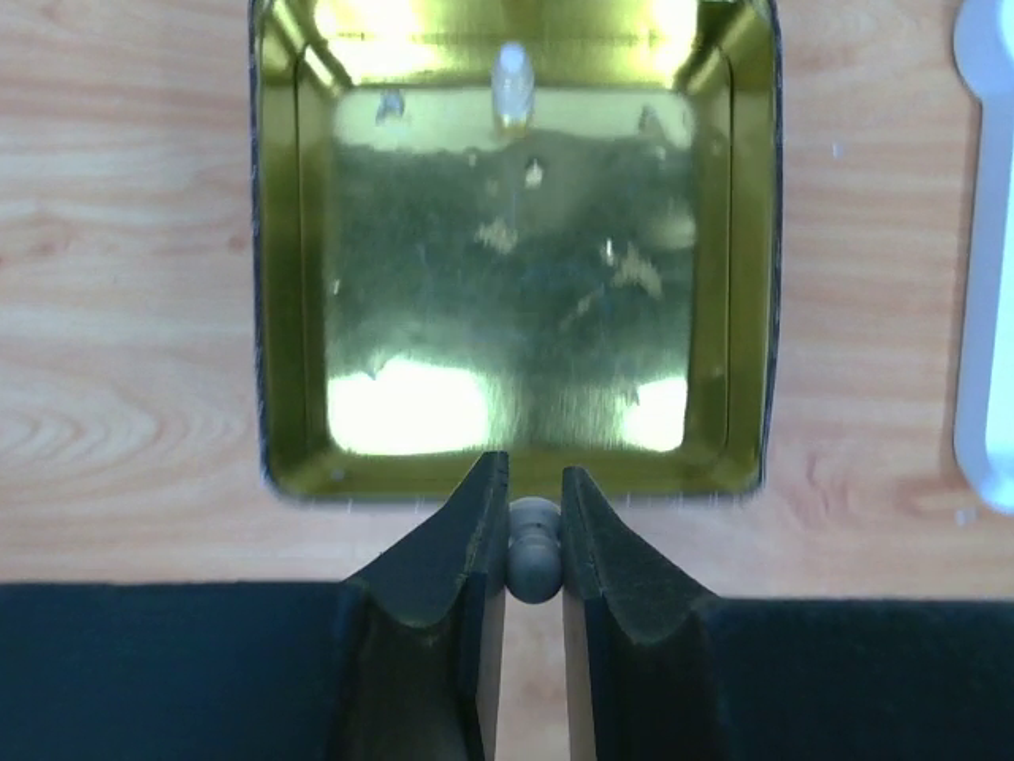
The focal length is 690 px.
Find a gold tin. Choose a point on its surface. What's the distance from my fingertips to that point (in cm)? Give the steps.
Where the fingertips would meet: pixel (534, 472), depth ≈ 14.9 cm
Gold tin: pixel (270, 317), depth ≈ 22.5 cm
Forward = object depth − fingertip depth = 22.5 − 14.9 = 7.6 cm
Right of the fingertips ≈ -8.8 cm
Down from the fingertips ≈ -4.1 cm
Straight-line distance = √(forward² + right² + down²) = √(7.6² + (-8.8)² + (-4.1)²) = 12.3 cm
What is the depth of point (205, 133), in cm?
26.4
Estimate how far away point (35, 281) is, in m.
0.27
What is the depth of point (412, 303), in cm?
26.9
